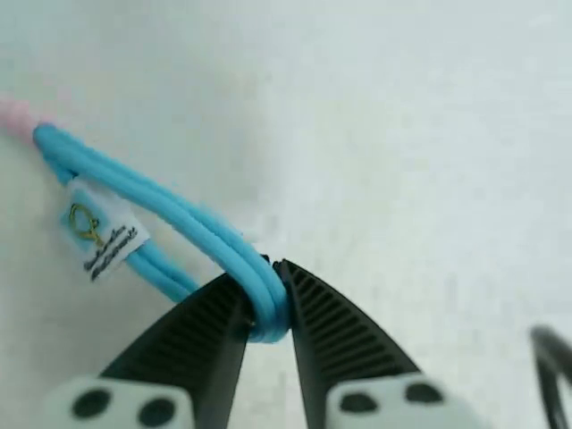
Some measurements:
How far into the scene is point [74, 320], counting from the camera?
It's 17.0 cm away.
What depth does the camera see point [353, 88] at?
It's about 14.8 cm away.
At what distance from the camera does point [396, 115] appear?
About 15.0 cm from the camera.
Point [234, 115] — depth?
The depth is 15.0 cm.
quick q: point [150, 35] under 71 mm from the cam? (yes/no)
no
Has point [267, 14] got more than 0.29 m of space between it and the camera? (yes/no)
no
